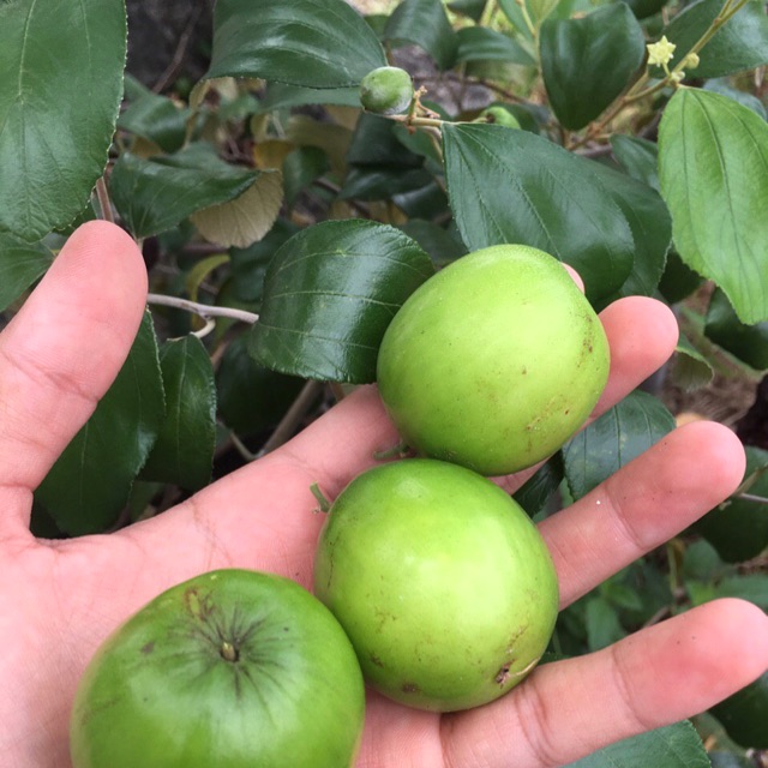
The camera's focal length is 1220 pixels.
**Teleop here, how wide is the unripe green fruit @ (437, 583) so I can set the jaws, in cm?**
It's about 4.1 cm across.

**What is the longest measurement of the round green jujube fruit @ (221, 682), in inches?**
Roughly 2.0 in.

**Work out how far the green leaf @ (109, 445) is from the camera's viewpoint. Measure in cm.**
It's 27.8 cm away.

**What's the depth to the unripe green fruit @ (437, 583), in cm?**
It's 22.7 cm away.

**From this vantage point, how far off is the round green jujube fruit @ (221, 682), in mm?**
The round green jujube fruit @ (221, 682) sits about 209 mm away.

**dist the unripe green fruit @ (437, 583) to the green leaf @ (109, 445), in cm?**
Just about 9.2 cm.

